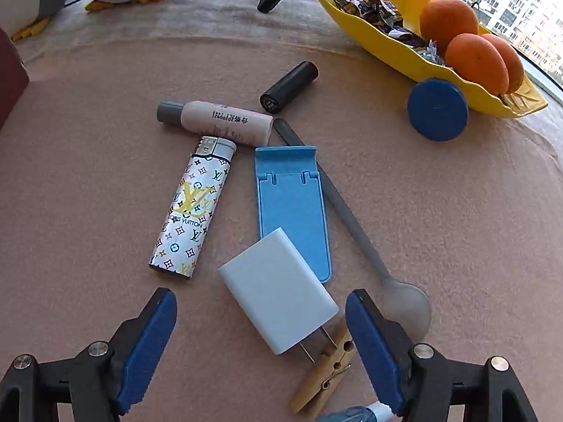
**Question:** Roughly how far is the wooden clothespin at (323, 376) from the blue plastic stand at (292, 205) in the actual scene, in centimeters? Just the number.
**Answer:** 9.0

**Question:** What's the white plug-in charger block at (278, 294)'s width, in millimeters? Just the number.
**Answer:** 34

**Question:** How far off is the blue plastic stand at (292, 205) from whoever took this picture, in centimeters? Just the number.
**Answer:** 15.4

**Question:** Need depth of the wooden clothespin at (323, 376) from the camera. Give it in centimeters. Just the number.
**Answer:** 11.8

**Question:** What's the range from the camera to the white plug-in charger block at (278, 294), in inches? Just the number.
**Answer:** 4.6

